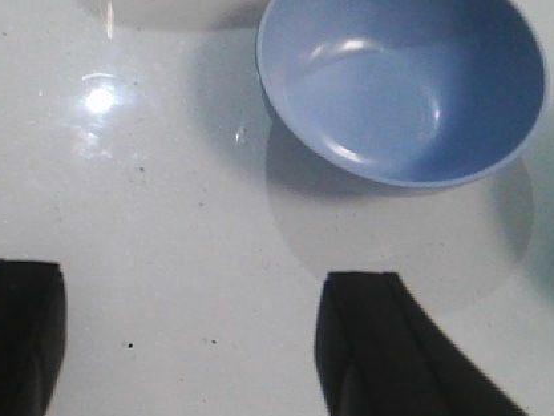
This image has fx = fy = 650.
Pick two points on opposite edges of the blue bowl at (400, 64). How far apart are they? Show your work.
Real size ≈ 13.2 cm
Edges: (271, 1), (532, 132)
Apparent size = √((532 − 271)² + (132 − 1)²) = 292 px
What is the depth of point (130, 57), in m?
0.365
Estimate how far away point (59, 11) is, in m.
0.377
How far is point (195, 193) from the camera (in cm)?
33.2
